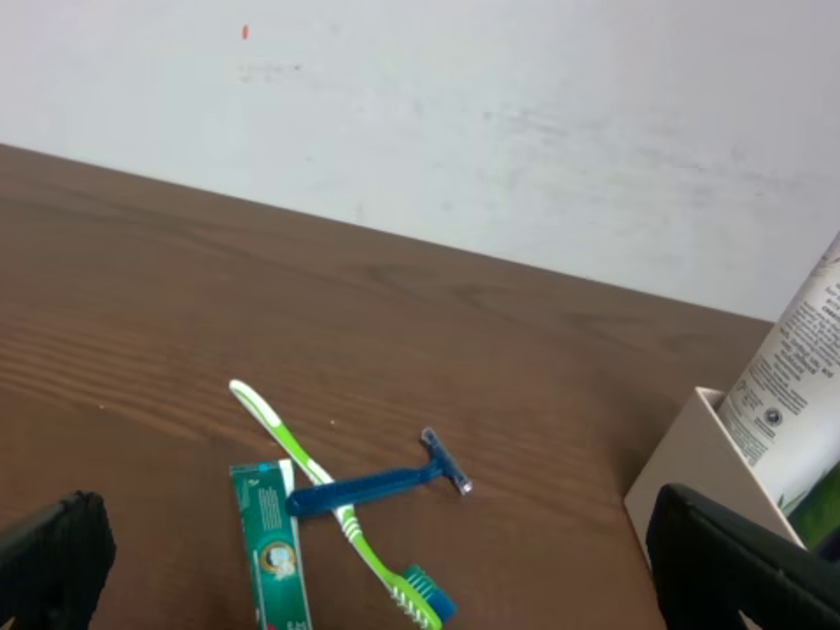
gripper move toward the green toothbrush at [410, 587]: 0.022 meters to the right, then 0.159 meters down, then 0.112 meters forward
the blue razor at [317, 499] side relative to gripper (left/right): Left
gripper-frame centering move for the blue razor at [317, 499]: 0.024 meters to the left, then 0.139 meters down
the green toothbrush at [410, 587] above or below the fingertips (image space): Below
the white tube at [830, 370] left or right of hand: Right
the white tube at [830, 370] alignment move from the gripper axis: 0.197 meters to the right, then 0.053 meters down
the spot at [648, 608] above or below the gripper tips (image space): Below
